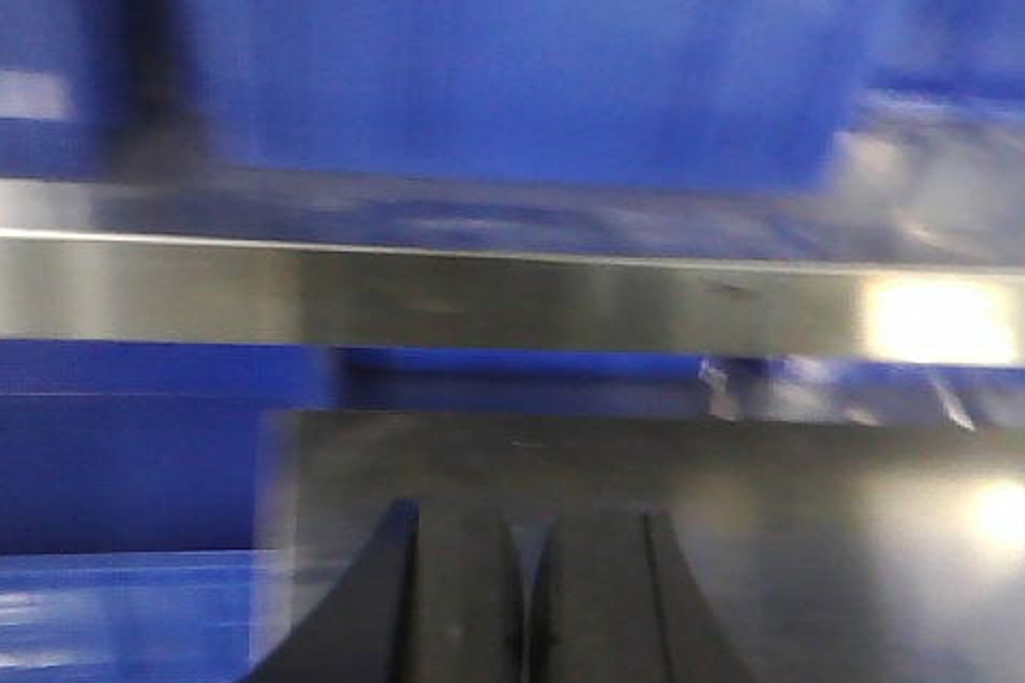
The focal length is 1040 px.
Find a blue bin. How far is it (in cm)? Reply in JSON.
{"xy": [583, 31], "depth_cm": 42.8}
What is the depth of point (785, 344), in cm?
50.5
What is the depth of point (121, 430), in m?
1.04
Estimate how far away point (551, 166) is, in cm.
46.8
